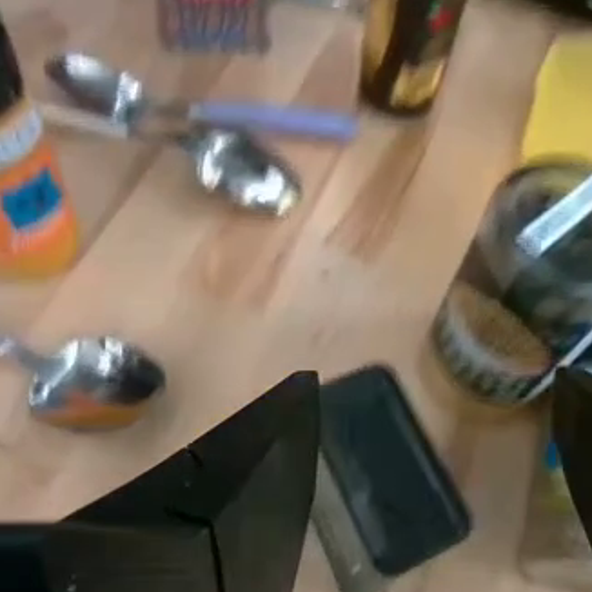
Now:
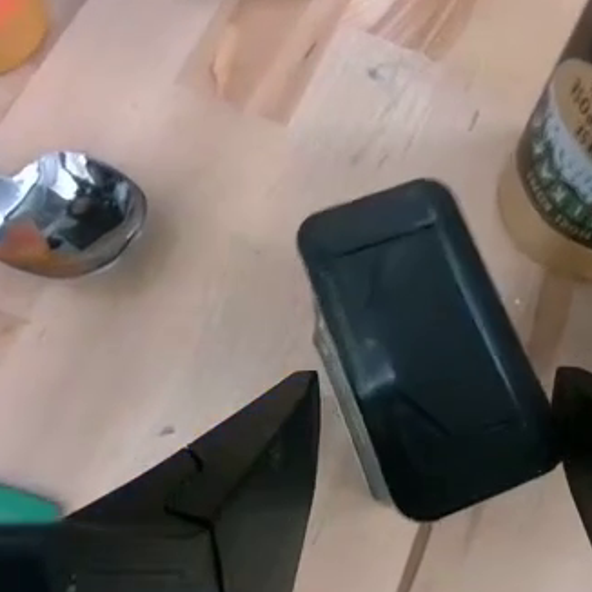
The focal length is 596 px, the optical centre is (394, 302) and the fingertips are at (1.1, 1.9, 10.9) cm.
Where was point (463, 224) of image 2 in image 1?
[400, 388]
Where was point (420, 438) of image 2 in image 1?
[390, 525]
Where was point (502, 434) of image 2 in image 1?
[437, 525]
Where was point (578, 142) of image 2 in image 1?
[469, 333]
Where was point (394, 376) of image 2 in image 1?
[373, 490]
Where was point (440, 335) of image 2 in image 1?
[396, 463]
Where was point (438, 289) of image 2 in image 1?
[393, 435]
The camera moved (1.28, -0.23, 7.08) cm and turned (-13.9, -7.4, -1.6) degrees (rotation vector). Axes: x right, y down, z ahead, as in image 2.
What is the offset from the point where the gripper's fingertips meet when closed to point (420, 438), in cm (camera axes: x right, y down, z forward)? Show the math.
Match in image 1: (390, 525)
Lens distortion: small
With the camera's turn undone = (390, 525) rotated by (13.9, 7.4, 1.6) degrees = (462, 373)
Parallax in y = 373 − 438 = -65 px
Pixels from centre = 373 − 302 = 71 px
Depth = (focal length × move down − pixels from centre × move ahead) ÷ parallax = (596 × (-0.23) − 71 × 7.08) ÷ (-65) = (-137.08 − 502.68) ÷ (-65) = -639.76 ÷ (-65) = 9.8 cm
Right of the camera = (x − centre x) × depth ÷ focal length = (420 − 394) × 9.8 ÷ 596 = 0.4 cm
Down from the camera = (y − centre y) × depth ÷ focal length = (438 − 302) × 9.8 ÷ 596 = 2.2 cm
Offset = (right, down, depth) − fingertips = (0.4, 2.2, 9.8) − (1.1, 1.9, 10.9) = (-0.7, 0.3, -1.1) cm
Is that point where the fingertips would close? yes
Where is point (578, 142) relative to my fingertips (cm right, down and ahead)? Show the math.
Match in image 1: (469, 333)
Lens distortion: small
With the camera's turn undone = (469, 333) rotated by (13.9, 7.4, 1.6) degrees = (552, 189)
Parallax in y = 189 − 142 = 47 px
Pixels from centre = 189 − 302 = -113 px
Depth = (focal length × move down − pixels from centre × move ahead) ÷ parallax = (596 × (-0.23) − (-113) × 7.08) ÷ 47 = (-137.08 − (-800.04)) ÷ 47 = 662.96 ÷ 47 = 14.1 cm
Right of the camera = (x − centre x) × depth ÷ focal length = (578 − 394) × 14.1 ÷ 596 = 4.4 cm
Down from the camera = (y − centre y) × depth ÷ focal length = (142 − 302) × 14.1 ÷ 596 = -3.8 cm
Offset = (right, down, depth) − fingertips = (4.4, -3.8, 14.1) − (1.1, 1.9, 10.9) = (3.3, -5.7, 3.2) cm
Is that point where the fingertips would close? no
